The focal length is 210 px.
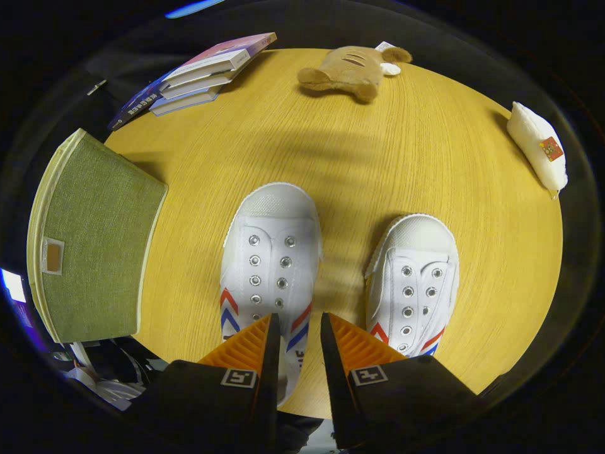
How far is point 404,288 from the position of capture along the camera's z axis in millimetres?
134

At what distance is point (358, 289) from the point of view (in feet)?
0.615

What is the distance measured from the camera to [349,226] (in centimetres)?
20.4

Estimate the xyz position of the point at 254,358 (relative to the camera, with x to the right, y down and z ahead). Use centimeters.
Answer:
(-2.4, 7.5, 8.1)

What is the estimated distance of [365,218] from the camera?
0.203 m

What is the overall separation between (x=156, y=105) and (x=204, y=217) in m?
0.341

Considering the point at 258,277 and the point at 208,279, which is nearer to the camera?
the point at 258,277

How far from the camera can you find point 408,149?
0.215 meters

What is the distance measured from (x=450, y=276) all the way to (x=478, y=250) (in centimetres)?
9.5

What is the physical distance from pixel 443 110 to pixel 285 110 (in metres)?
0.259

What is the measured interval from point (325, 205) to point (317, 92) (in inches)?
9.00

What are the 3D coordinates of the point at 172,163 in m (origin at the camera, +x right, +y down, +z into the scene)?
(-0.205, -0.117, 0.266)

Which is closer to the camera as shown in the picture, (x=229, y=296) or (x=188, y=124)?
(x=229, y=296)

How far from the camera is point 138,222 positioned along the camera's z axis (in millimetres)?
210

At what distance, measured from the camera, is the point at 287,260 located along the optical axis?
0.160 m

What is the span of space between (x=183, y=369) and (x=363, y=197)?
22.0 centimetres

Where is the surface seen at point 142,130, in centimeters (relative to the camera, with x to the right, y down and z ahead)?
(-36.0, -25.6, 30.9)

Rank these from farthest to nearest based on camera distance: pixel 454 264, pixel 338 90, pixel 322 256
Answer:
pixel 338 90, pixel 322 256, pixel 454 264

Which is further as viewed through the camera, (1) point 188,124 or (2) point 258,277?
(1) point 188,124

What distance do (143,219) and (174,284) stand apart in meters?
0.108

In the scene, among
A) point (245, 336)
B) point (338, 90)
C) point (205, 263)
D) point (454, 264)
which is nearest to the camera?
point (245, 336)

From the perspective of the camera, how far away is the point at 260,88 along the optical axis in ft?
0.949

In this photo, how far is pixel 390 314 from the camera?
5.11 inches
